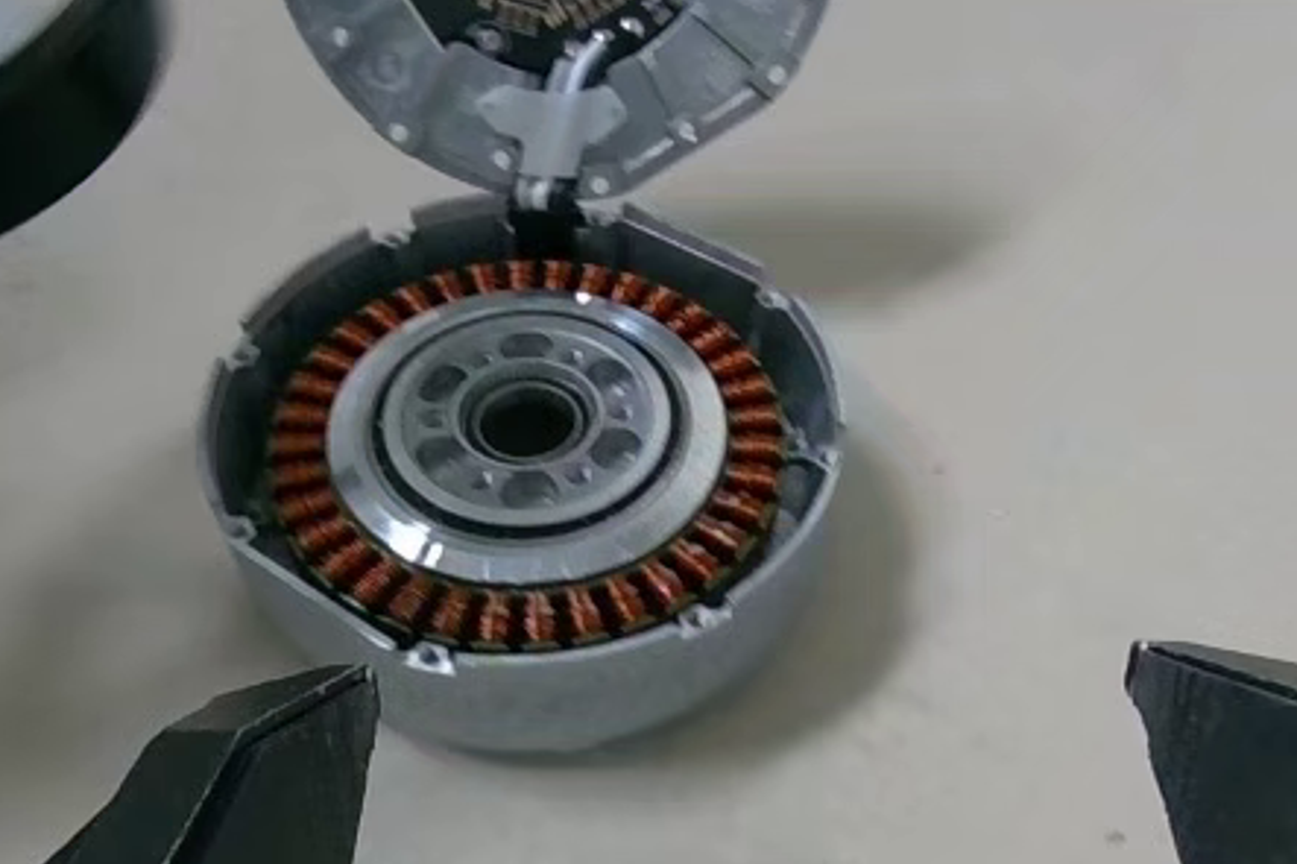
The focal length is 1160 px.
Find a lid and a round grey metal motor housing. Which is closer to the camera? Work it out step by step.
Lid: at (534, 24), depth ≈ 18.3 cm
Round grey metal motor housing: at (423, 502), depth ≈ 16.2 cm
Depths: 16.2 < 18.3
Closer: round grey metal motor housing
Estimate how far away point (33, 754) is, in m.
0.162
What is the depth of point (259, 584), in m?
0.154
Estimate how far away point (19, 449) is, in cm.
19.5
